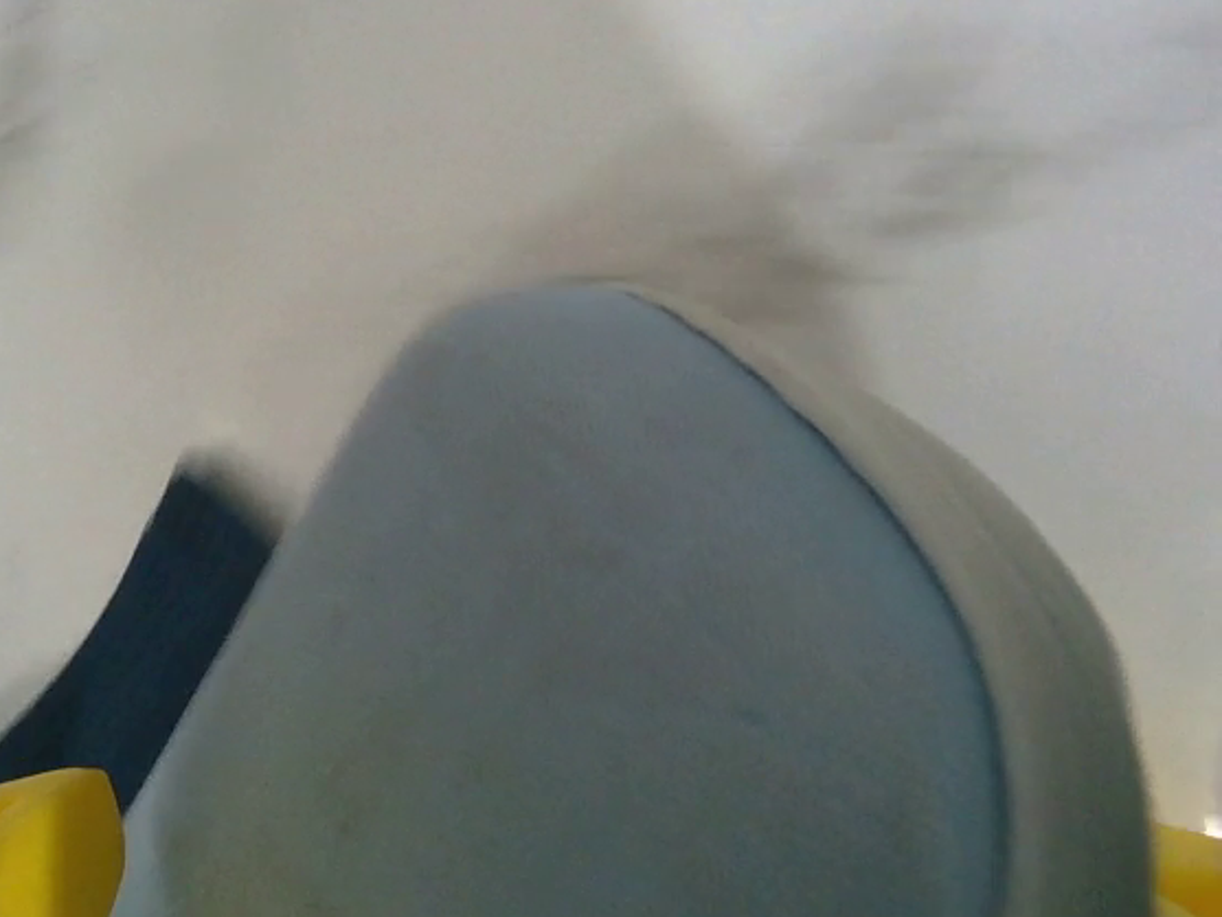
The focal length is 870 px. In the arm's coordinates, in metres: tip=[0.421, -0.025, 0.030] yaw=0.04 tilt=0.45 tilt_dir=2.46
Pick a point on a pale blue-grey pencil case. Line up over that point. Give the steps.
Pale blue-grey pencil case: pixel (652, 678)
Going straight down, the gripper lands at: (539, 801)
Gap right in the picture: about 0.013 m
Gap up in the picture: about 0.017 m
Picture right, in the arm's axes = (cos(yaw), sin(yaw)) = (cos(0.04), sin(0.04)) = (0.999, 0.040)
Picture up, in the arm's axes = (-sin(yaw), cos(yaw)) = (-0.040, 0.999)
Move = gap right * picture right + gap up * picture up = 0.013 * (0.999, 0.040) + 0.017 * (-0.040, 0.999) = (0.012, 0.018) m
New position = tip + move = (0.421, -0.025) + (0.012, 0.018) = (0.433, -0.007) m
Length of the move = sqrt(0.012^2 + 0.018^2) = 0.022 m
Lined up already (within 0.02 m)? 0.022 >= 0.02, so no
